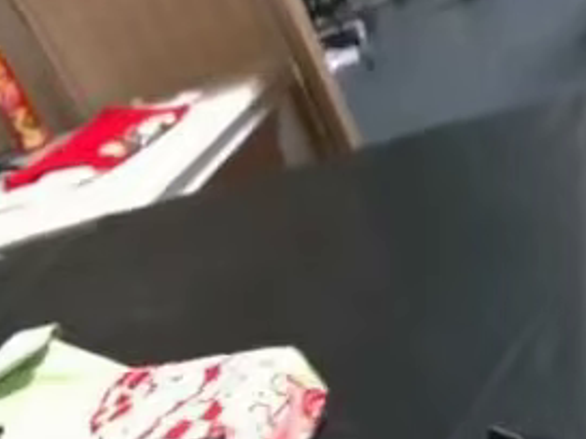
what is distance of the spot at pixel (442,265) to the camera
Answer: 41.0 centimetres
Tell me if the spot at pixel (14,5) is beyond 270 centimetres from the camera. Yes or no?
Answer: No
Distance between the spot at pixel (16,386) and the spot at pixel (253,360) please
Answer: 16.4 centimetres
Can you measure the spot at pixel (309,304) to the spot at pixel (576,362)?
Answer: 18.1 centimetres
Give me the range from the camera to the spot at pixel (309,304).
Answer: 43.6 centimetres
